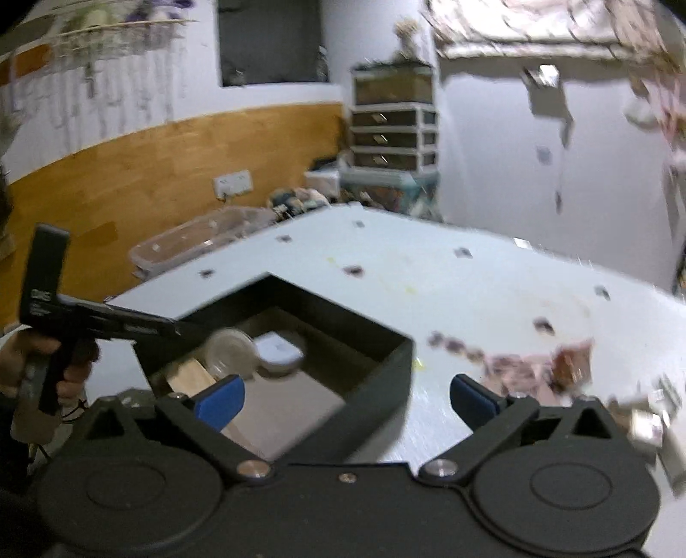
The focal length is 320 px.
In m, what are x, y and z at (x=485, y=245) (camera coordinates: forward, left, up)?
(0.550, -0.251, 0.097)

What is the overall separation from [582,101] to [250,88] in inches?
51.30

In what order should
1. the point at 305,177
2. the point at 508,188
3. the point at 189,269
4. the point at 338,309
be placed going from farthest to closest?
the point at 305,177, the point at 508,188, the point at 189,269, the point at 338,309

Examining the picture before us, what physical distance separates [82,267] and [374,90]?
1.32m

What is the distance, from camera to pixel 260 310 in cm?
35.6

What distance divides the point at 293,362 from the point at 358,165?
1.20 metres

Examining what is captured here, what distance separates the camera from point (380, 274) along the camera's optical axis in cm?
47.6

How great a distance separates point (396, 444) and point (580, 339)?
25.9 centimetres

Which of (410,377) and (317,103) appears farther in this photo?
(317,103)

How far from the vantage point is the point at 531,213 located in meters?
1.10

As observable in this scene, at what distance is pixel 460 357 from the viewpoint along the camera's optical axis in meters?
0.31

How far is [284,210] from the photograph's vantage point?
3.826ft

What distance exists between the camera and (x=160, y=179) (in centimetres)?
94.8

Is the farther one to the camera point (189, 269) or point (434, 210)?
point (434, 210)

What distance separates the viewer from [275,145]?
1268 mm

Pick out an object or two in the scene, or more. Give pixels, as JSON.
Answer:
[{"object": "clear round lid", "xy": [230, 350]}]

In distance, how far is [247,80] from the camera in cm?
108.7

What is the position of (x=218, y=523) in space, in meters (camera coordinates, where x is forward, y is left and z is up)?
(0.039, 0.021, -0.036)
